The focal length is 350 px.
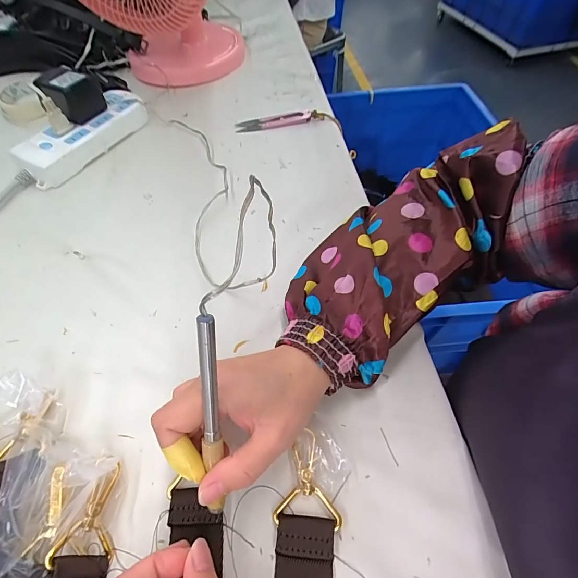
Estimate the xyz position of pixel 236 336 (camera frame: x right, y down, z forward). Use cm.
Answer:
(-4.7, 4.2, 29.9)

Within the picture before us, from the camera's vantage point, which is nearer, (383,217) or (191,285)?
(383,217)

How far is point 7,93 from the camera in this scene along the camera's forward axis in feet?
1.760

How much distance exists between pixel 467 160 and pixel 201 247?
24.6cm

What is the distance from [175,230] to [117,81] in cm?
34.3

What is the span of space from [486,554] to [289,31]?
83.8 centimetres

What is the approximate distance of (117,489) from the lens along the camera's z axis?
0.217 m

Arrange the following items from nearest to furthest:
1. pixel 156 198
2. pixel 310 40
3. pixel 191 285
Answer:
1. pixel 191 285
2. pixel 156 198
3. pixel 310 40

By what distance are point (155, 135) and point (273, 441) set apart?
465 millimetres

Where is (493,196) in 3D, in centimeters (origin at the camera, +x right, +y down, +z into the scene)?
(14.8, -6.6, 26.8)

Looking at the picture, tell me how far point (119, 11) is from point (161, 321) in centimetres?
49.3

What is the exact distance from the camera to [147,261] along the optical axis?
0.350 metres

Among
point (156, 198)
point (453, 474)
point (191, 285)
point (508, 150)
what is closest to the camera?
point (453, 474)

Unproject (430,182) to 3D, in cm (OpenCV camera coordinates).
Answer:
(11.1, -8.3, 28.9)

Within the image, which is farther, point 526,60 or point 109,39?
point 526,60

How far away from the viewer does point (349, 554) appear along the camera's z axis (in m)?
0.206

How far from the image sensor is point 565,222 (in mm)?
235

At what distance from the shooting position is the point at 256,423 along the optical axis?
0.199 metres

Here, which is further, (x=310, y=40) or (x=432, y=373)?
(x=310, y=40)

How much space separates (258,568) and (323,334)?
0.152m

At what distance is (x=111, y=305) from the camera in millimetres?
317

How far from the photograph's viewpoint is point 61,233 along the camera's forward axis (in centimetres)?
37.3

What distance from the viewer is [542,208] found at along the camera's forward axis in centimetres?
24.5
